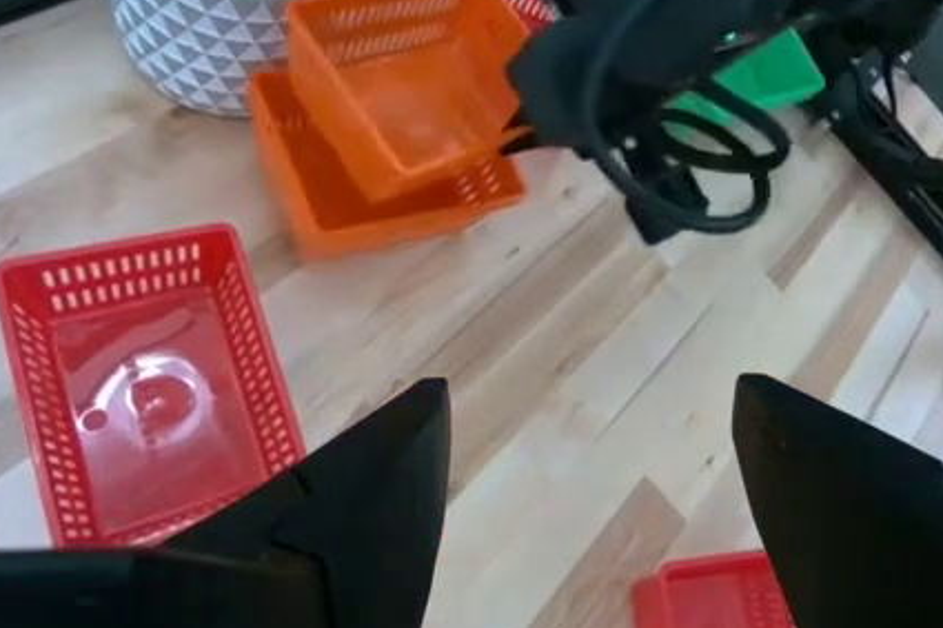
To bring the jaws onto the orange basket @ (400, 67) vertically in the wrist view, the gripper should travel 0.028 metres up.
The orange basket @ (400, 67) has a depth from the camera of 0.489 metres.
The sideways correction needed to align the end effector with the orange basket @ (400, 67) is 0.097 metres to the left.
